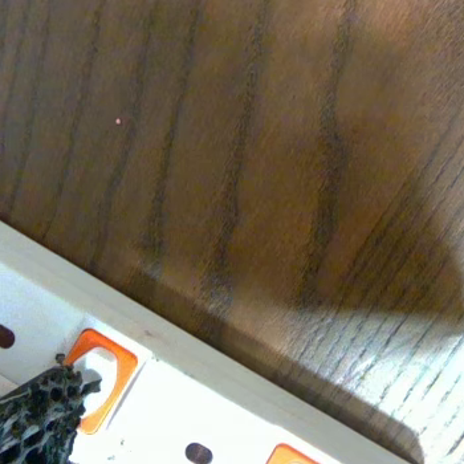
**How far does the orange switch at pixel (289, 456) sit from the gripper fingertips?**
19 mm.

